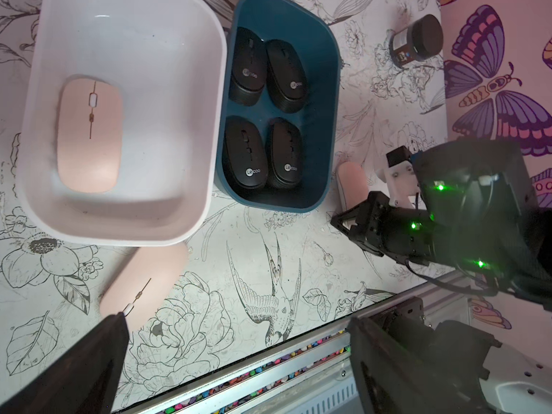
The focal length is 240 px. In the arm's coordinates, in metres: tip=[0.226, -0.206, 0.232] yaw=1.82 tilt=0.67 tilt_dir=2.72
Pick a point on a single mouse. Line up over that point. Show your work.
Single mouse: at (89, 135)
Spot straight below the gripper: (160, 247)
Error right in the picture ≈ -0.071 m
Error up in the picture ≈ 0.114 m
Picture right, in the arm's axes = (cos(yaw), sin(yaw)) = (cos(1.82), sin(1.82)) = (-0.247, 0.969)
Picture up, in the arm's axes = (-sin(yaw), cos(yaw)) = (-0.969, -0.247)
Move = error right * picture right + error up * picture up = -0.071 * (-0.247, 0.969) + 0.114 * (-0.969, -0.247) = (-0.093, -0.097) m
Goal = tip + move = (0.226, -0.206) + (-0.093, -0.097) = (0.133, -0.303) m
Distance to move = sqrt((-0.093)^2 + (-0.097)^2) = 0.134 m
Already lined up (within 0.02 m)? 0.134 >= 0.02, so no
